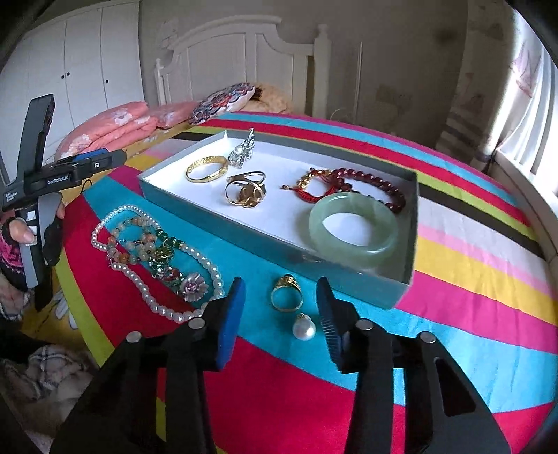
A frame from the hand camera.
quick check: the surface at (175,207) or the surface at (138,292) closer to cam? The surface at (138,292)
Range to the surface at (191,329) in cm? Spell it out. Seven centimetres
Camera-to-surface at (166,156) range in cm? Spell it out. Thirty-three centimetres
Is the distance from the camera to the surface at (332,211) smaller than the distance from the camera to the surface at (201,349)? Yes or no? No
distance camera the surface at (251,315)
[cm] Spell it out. Thirteen centimetres
